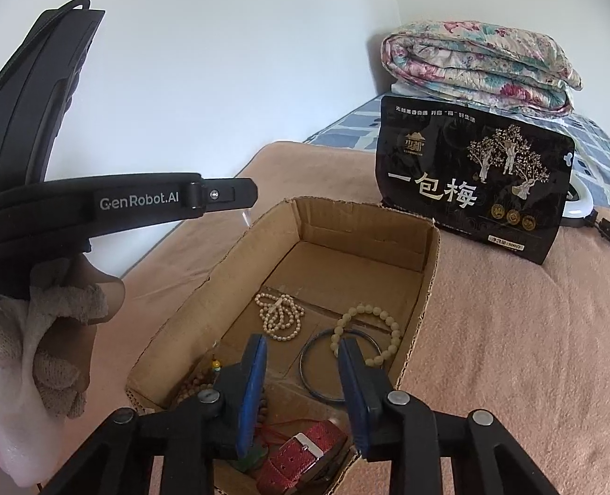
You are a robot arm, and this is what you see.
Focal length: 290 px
Given the spot at pixel (x=456, y=192) and the red watch strap near (x=300, y=456), the farther one from the lens is the spot at pixel (x=456, y=192).
From the lens, the spot at pixel (x=451, y=147) is about 278mm away.
By my estimate, the spot at pixel (x=214, y=403) is 71mm from the camera.
Seen from the camera, of the spot at pixel (x=433, y=37) and the spot at pixel (x=495, y=224) the further one is the spot at pixel (x=433, y=37).
Relative to the spot at pixel (x=153, y=183), the spot at pixel (x=356, y=146) is further back by 507mm.
Measured in 3D, the distance from the spot at pixel (x=456, y=192) to the red watch strap near (x=300, y=456) is 300mm.
